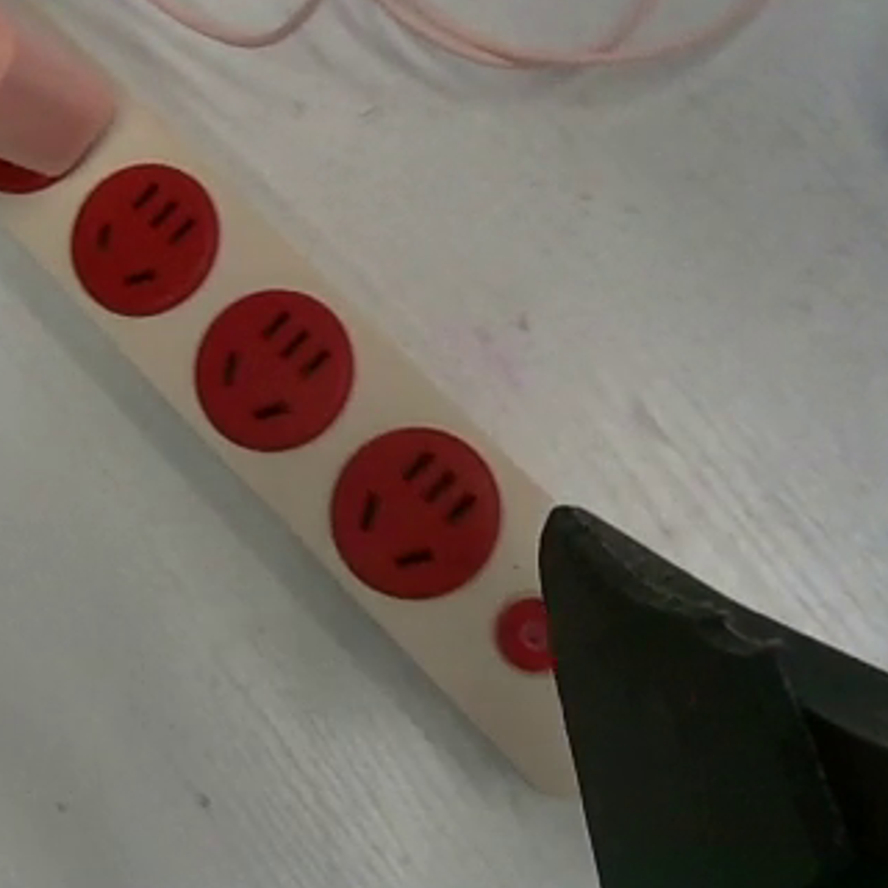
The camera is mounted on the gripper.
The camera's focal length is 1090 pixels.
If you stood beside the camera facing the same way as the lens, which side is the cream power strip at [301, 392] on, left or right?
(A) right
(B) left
(B) left
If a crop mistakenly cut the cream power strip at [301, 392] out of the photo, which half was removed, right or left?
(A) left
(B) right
(A) left
